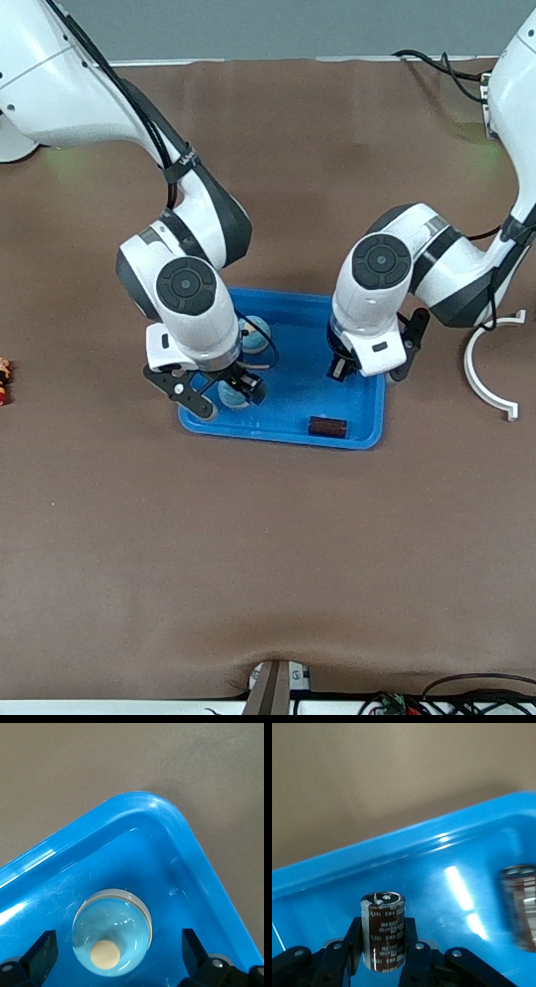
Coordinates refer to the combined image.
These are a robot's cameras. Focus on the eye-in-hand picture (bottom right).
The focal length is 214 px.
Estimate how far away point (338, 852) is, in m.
0.138
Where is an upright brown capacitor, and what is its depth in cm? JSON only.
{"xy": [382, 928], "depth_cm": 13.3}
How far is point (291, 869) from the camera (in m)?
0.140
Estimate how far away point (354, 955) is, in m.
0.128
